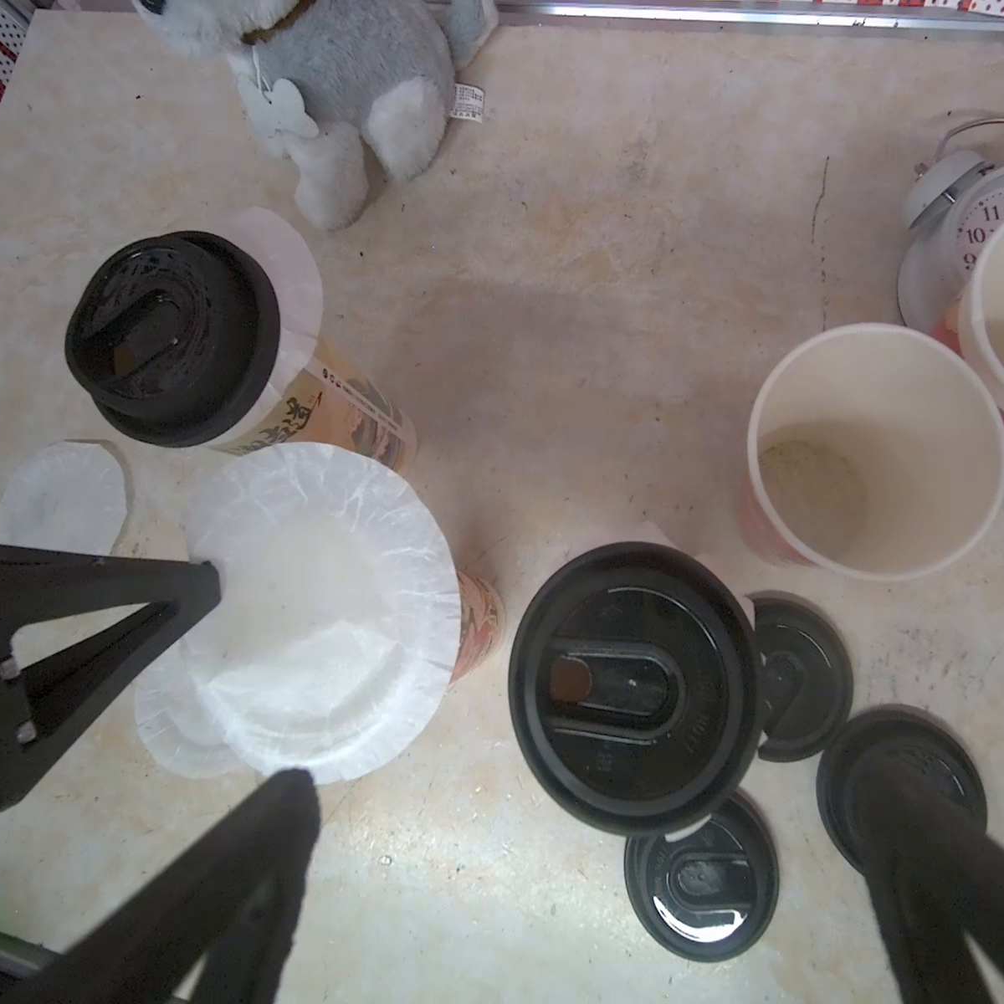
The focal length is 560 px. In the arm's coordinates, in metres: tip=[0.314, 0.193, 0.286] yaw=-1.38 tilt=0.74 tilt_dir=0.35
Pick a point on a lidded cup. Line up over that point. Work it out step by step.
Lidded cup: at (632, 688)
Where the gripper would land: (622, 740)
Error right in the picture ≈ 0.004 m
Error up in the picture ≈ 0.015 m
Picture right, in the arm's axes = (cos(yaw), sin(yaw)) = (cos(-1.38), sin(-1.38)) = (0.190, -0.982)
Picture up, in the arm's axes = (-sin(yaw), cos(yaw)) = (0.982, 0.190)
Move = error right * picture right + error up * picture up = 0.004 * (0.190, -0.982) + 0.015 * (0.982, 0.190) = (0.015, -0.001) m
Target = tip + move = (0.314, 0.193) + (0.015, -0.001) = (0.329, 0.192) m
Length of the move = sqrt(0.015^2 + (-0.001)^2) = 0.015 m
Lined up to begin with (within 0.02 m)? 0.015 < 0.02, so yes
